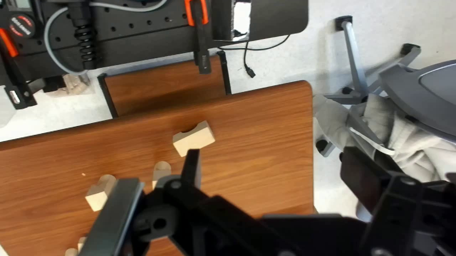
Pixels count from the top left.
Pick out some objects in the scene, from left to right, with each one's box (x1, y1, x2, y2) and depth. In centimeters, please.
wooden block: [86, 175, 116, 212], 38.6 cm
wooden block: [152, 161, 171, 188], 42.6 cm
orange black clamp: [185, 0, 211, 74], 35.5 cm
beige cloth: [314, 94, 456, 182], 66.4 cm
gray office chair: [316, 16, 456, 157], 63.3 cm

